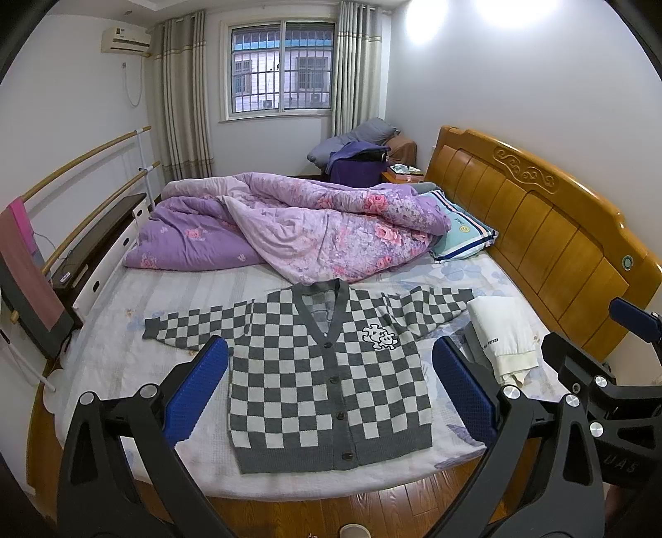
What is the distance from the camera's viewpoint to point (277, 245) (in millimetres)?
1124

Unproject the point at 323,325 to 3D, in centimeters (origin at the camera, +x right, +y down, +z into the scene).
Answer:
(-2.8, 20.0, 88.8)

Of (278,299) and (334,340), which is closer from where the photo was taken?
(334,340)

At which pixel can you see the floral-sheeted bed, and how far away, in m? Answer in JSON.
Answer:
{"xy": [173, 289], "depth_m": 0.981}

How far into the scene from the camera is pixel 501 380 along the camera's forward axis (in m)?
0.617

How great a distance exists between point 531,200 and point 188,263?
173.6 cm

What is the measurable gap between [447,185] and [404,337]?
1351 mm

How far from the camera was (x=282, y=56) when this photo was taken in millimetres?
2701

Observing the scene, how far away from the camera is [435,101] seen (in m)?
1.887

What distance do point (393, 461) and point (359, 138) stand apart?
10.393ft

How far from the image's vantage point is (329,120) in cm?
325.3

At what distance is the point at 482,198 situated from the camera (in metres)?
1.296

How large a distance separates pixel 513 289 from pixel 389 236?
716 mm

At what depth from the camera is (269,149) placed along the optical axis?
11.266ft

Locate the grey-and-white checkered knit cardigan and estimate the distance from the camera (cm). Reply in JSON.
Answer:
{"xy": [326, 372], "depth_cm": 71.7}

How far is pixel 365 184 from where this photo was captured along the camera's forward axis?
8.215 feet

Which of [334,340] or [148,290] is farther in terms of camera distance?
[148,290]

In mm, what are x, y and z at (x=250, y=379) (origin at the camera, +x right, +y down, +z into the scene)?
(-244, 330, 681)

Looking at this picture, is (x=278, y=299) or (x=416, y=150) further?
(x=416, y=150)
